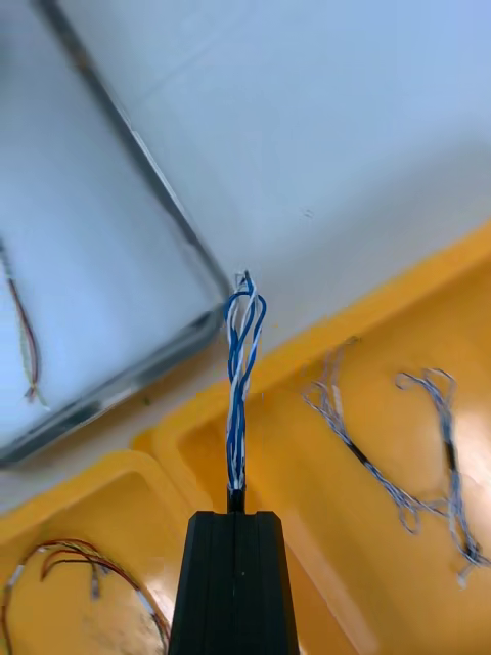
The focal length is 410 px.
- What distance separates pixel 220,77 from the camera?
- ~28.8cm.
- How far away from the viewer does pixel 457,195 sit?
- ~27.8cm.
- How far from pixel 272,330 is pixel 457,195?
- ~16.0cm.
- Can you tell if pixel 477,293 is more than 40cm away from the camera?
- No.
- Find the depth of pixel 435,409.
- ~29.4cm.
